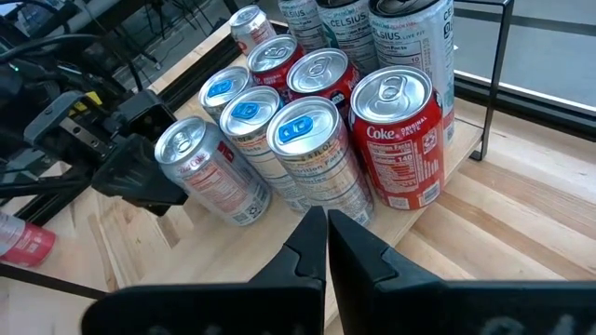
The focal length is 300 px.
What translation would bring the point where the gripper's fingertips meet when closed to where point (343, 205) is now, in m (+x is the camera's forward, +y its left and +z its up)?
(0.134, -0.021, -0.012)

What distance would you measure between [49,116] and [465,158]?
375 millimetres

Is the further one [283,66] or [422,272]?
[283,66]

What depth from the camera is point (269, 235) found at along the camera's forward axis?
32.4cm

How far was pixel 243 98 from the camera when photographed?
0.250 m

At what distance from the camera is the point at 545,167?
0.301m

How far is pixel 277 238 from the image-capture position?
318 mm

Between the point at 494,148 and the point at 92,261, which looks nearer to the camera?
the point at 494,148

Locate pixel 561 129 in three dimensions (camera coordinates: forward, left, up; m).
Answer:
(0.315, -0.271, 0.040)

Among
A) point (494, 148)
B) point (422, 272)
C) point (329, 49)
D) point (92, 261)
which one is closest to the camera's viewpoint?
point (422, 272)

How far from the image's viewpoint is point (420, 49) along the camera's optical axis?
21.1 centimetres

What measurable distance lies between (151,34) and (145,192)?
3.698 metres

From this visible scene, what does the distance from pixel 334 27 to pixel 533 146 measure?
9.76 inches

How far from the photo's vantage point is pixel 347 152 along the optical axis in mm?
212

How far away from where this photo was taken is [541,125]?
12.92 inches

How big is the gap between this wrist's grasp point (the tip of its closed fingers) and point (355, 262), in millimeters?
40

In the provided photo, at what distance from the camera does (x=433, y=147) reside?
213 millimetres

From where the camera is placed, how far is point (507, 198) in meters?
0.298

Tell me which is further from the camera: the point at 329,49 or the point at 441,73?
the point at 329,49

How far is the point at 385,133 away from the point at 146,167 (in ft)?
0.739

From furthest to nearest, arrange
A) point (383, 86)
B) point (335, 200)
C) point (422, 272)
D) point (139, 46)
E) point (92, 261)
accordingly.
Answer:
point (139, 46) → point (92, 261) → point (335, 200) → point (383, 86) → point (422, 272)

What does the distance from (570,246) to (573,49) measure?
5.409ft

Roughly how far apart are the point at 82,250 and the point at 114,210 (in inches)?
3.02

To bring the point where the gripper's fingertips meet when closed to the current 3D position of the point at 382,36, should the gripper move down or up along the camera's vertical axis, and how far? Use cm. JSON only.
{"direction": "up", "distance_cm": 11.2}

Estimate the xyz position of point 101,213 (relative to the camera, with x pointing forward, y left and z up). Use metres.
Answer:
(0.530, 0.358, -0.082)

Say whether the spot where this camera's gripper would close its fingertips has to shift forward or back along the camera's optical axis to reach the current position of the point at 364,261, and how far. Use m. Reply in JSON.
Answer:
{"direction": "back", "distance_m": 0.042}

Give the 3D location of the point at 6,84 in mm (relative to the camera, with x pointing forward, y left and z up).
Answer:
(264, 263, 74)
